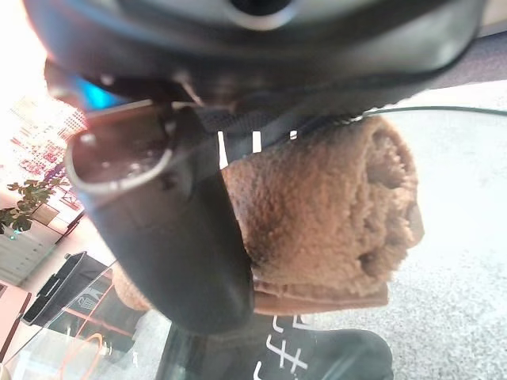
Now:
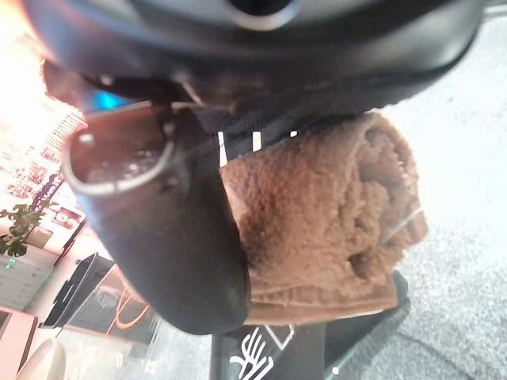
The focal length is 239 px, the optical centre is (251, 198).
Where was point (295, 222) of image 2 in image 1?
moved
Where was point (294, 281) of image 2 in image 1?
moved
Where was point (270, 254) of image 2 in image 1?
moved
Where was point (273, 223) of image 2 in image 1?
moved
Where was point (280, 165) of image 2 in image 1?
moved
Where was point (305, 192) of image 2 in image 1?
moved
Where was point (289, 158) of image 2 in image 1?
moved
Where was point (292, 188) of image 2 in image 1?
moved
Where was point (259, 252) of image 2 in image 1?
moved
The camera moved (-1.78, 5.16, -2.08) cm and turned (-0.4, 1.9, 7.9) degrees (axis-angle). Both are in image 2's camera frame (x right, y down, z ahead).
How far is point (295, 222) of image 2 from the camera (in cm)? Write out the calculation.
Same point in image 1: it moved, so can't triangulate
Depth by eye ≈ 6.8 cm
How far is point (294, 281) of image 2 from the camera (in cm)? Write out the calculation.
Same point in image 1: it moved, so can't triangulate
Depth by eye ≈ 7.7 cm
